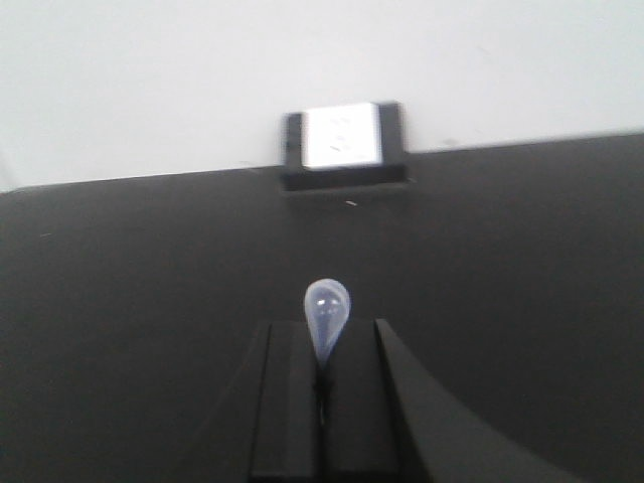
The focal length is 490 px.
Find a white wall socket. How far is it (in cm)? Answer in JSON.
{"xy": [340, 135], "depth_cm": 59.1}
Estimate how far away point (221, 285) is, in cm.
44.3
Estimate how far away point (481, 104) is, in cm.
60.8
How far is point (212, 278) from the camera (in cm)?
45.5
